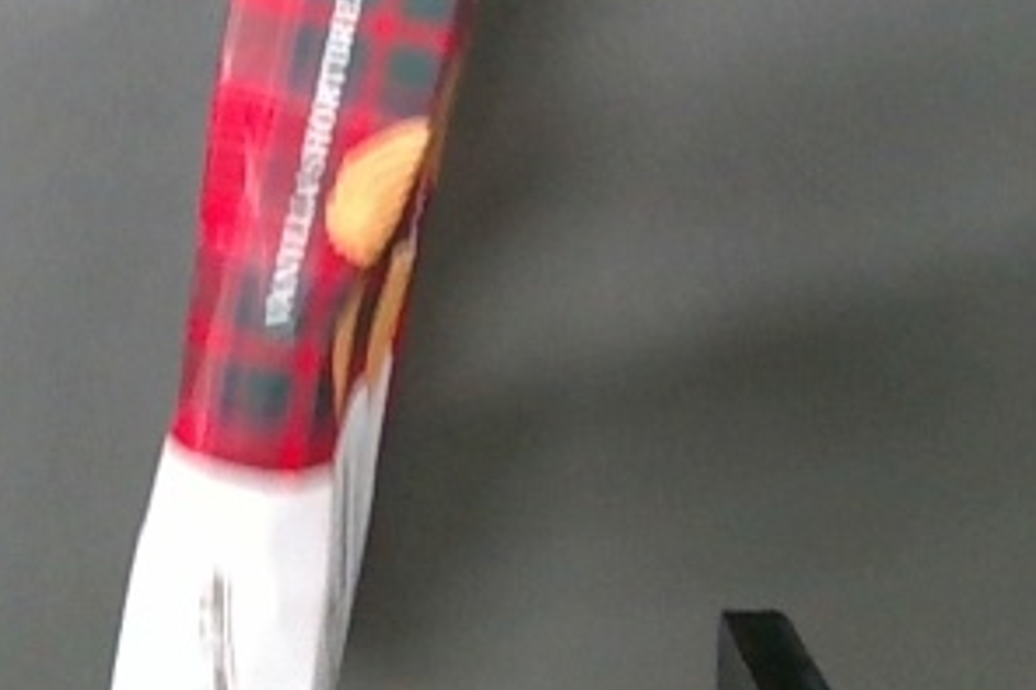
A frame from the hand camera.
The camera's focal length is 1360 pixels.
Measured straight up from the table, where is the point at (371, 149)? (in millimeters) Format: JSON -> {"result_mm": 104}
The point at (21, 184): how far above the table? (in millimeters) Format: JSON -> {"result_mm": 0}
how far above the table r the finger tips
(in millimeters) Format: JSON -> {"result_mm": 190}
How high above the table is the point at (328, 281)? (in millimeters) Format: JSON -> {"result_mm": 104}
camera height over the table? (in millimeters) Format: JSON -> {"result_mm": 342}
